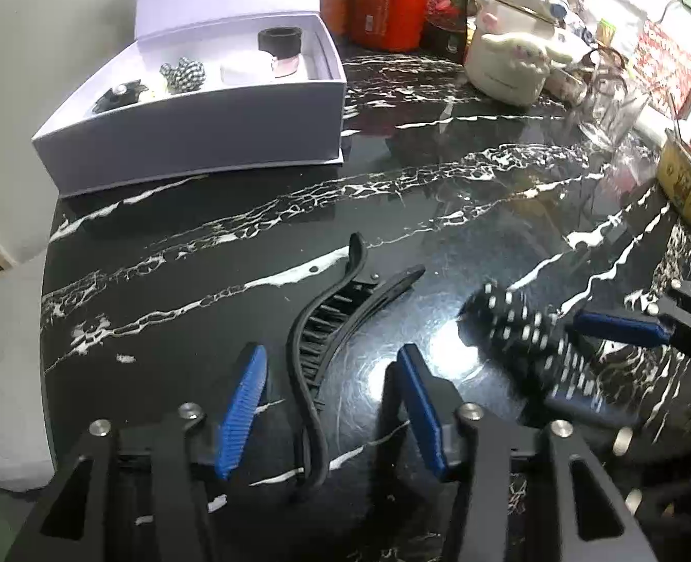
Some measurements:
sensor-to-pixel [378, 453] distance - 11 cm
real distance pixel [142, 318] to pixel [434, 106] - 29 cm
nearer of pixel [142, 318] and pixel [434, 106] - pixel [142, 318]
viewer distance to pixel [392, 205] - 18 cm
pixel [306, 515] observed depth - 10 cm
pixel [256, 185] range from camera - 18 cm
